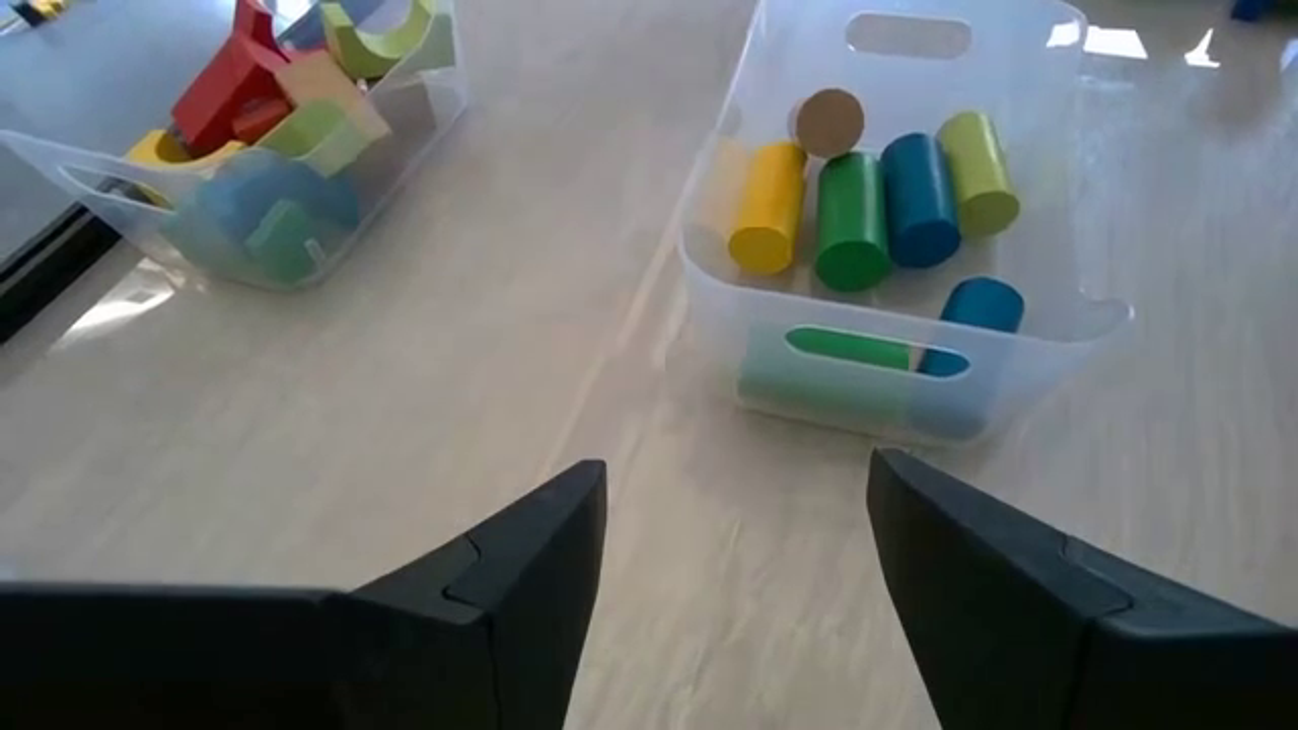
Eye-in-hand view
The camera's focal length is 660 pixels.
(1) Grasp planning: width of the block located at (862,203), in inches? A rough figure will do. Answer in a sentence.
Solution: The breadth of the block located at (862,203) is about 1 inch.
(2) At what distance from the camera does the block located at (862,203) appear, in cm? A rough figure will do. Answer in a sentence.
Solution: The depth of the block located at (862,203) is 28 centimeters.
